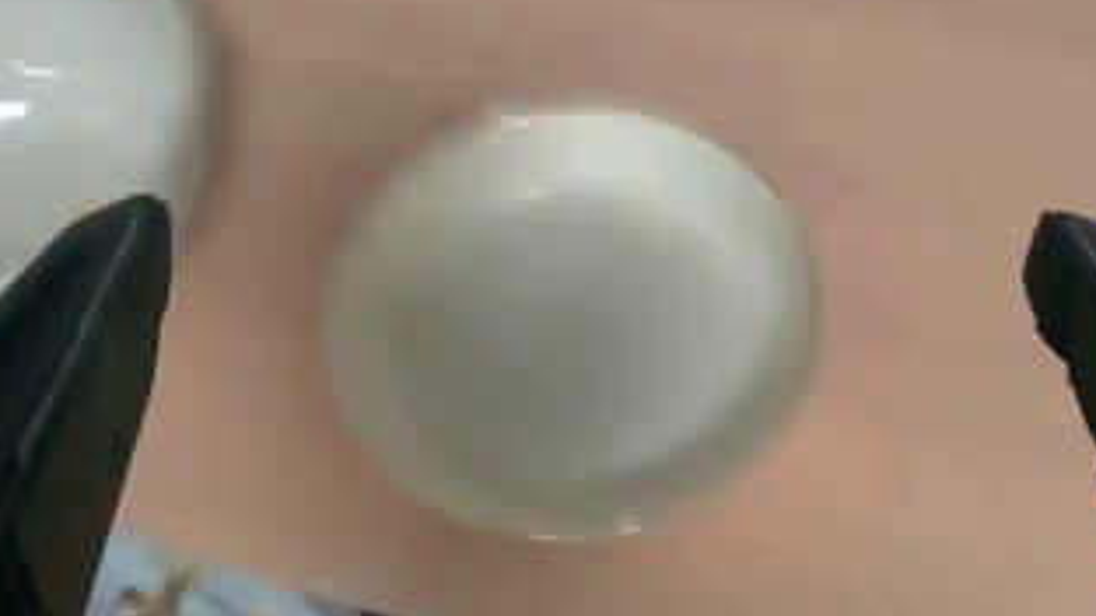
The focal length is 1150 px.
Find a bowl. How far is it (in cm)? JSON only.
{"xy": [572, 288], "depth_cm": 34.9}
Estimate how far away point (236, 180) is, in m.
0.385
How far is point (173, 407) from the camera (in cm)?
34.0
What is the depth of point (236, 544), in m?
0.315
